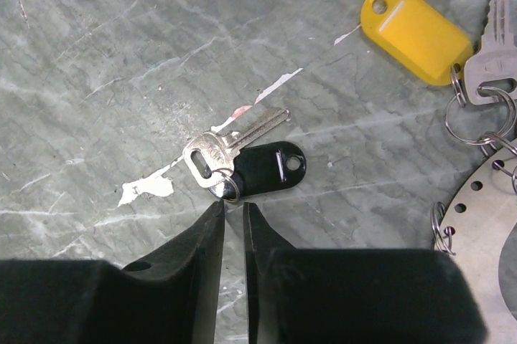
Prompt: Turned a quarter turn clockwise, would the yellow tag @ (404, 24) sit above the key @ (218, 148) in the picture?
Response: no

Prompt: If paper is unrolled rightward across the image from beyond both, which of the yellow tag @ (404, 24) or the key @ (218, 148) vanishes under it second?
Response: the yellow tag

